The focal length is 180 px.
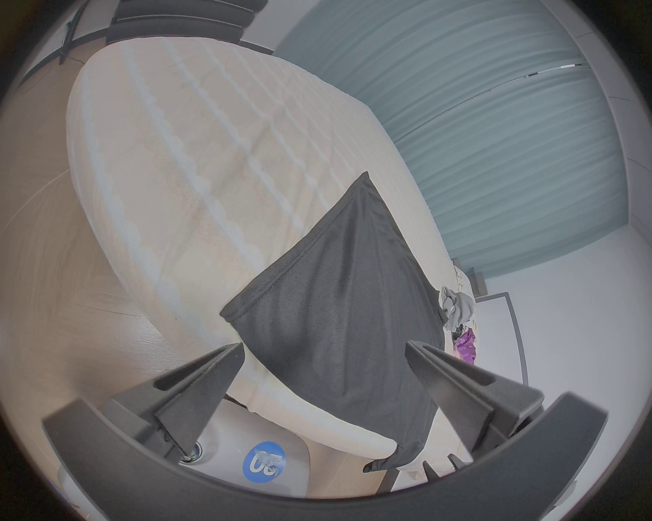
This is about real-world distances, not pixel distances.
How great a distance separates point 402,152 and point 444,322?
143.3 cm

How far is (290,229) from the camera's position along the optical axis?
203 millimetres

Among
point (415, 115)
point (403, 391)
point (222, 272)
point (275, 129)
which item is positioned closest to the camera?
point (222, 272)

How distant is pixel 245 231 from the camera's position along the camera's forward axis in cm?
16.2

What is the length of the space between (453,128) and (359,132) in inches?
46.69

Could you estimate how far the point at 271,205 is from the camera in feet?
0.630

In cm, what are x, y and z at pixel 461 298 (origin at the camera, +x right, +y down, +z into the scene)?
(59.9, 16.9, 64.3)

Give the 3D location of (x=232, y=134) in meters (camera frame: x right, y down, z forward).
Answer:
(-0.113, -0.155, 0.172)

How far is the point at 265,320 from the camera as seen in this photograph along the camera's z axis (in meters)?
0.150

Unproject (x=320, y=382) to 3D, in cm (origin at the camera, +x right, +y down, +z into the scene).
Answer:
(-0.5, 13.3, 16.8)

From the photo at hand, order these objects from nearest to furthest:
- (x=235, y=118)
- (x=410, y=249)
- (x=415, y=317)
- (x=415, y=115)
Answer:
(x=235, y=118) → (x=415, y=317) → (x=410, y=249) → (x=415, y=115)

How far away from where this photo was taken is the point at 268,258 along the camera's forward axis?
0.173 meters

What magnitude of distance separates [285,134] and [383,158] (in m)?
0.536

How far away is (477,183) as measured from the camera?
1.138m

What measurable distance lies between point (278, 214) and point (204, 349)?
0.155 meters

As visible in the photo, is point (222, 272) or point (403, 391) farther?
point (403, 391)

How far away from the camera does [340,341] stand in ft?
0.668

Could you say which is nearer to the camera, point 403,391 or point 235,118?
point 235,118

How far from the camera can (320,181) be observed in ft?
0.887

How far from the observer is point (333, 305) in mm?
213

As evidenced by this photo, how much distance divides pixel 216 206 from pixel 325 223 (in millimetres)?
142

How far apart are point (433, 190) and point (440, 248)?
2.318 feet

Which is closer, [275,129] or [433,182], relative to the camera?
[275,129]
